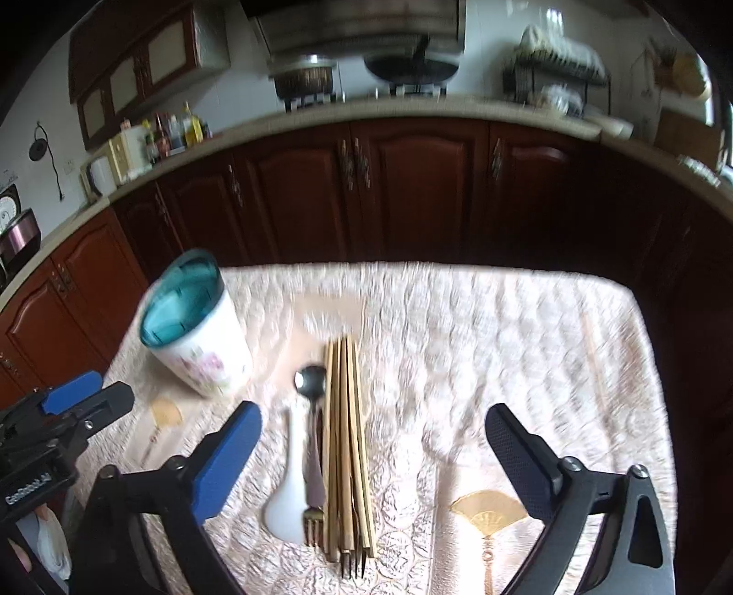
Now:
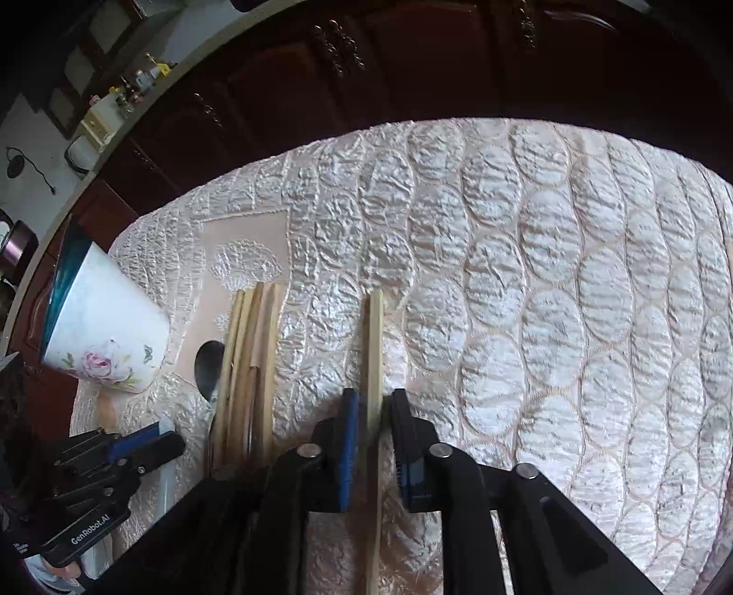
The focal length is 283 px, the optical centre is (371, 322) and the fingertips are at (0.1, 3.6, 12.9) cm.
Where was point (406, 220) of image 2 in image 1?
[425, 316]
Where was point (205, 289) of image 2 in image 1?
[294, 335]
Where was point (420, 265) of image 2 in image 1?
[430, 336]
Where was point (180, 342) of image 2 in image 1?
[273, 364]
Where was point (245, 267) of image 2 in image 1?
[329, 327]
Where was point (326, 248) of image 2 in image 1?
[385, 324]
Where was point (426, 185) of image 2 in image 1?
[435, 300]
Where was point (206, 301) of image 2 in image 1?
[296, 342]
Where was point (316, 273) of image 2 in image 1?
[379, 336]
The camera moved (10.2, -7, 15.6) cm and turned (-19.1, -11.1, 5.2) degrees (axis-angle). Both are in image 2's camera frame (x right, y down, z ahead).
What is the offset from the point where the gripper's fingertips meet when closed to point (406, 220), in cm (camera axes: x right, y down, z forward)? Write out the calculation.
Same point in image 1: (425, 316)
Lens distortion: small
Without the rotation = (425, 316) rotated by (19.1, 11.1, -5.2) degrees = (486, 205)
Parallax in x = 486 - 406 = 80 px
Pixels from centre = 486 - 371 = 115 px
Depth = (focal length × move right - pixels from centre × move ahead) / parallax = (283 × 10.2 - 115 × 15.6) / 80 = (2886.6 - 1794) / 80 = 1092.6 / 80 = 13.7 cm
Right of the camera ≈ 1.8 cm
Down from the camera ≈ -5.3 cm
From the fingertips = (right, down, depth) - fingertips = (1.8, -5.3, 13.7) - (0.1, 3.6, 12.9) = (1.7, -8.9, 0.8) cm
Would the fingertips close on that exact spot? no
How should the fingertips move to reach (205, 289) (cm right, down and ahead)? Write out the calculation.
Same point in image 1: (294, 335)
Lens distortion: too large to triangulate
Depth ≈ 20.1 cm
Right of the camera ≈ -13.5 cm
Down from the camera ≈ -2.7 cm
From the fingertips = (right, down, depth) - fingertips = (-13.5, -2.7, 20.1) - (0.1, 3.6, 12.9) = (-13.6, -6.3, 7.2) cm
Would the fingertips close on that exact spot? no
